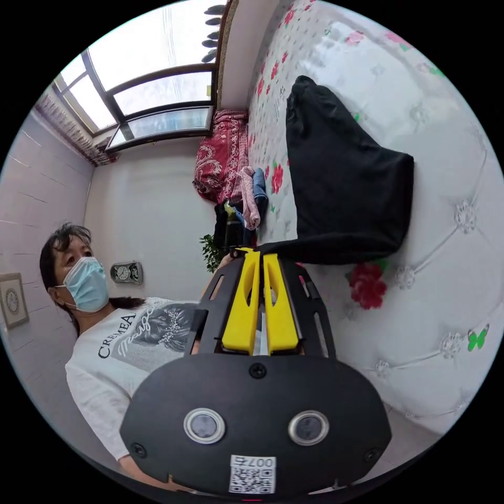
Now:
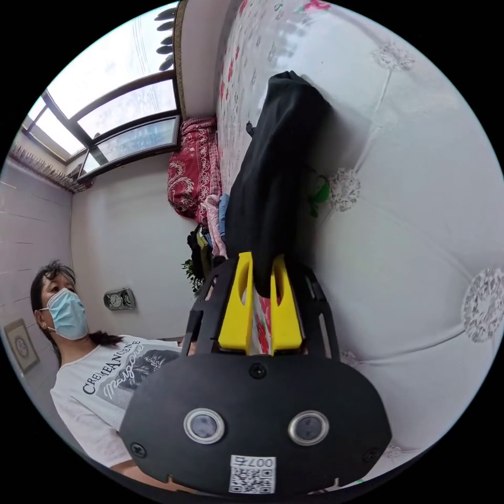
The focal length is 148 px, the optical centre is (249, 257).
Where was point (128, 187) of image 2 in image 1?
[154, 166]
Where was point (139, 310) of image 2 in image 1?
[146, 285]
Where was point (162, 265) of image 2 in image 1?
[177, 243]
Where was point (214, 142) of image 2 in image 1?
[245, 133]
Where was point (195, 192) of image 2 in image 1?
[222, 174]
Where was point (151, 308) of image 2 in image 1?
[159, 285]
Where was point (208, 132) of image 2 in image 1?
[240, 123]
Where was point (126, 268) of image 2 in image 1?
[139, 241]
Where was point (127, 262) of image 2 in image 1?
[142, 236]
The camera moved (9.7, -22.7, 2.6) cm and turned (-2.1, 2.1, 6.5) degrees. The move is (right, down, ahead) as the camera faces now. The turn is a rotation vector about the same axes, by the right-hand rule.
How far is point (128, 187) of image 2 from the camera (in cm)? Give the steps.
Same point in image 1: (154, 166)
Lens distortion: too large to triangulate
Depth ≈ 143.8 cm
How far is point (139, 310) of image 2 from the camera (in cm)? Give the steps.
Same point in image 1: (146, 285)
Lens distortion: too large to triangulate
Depth ≈ 151.8 cm
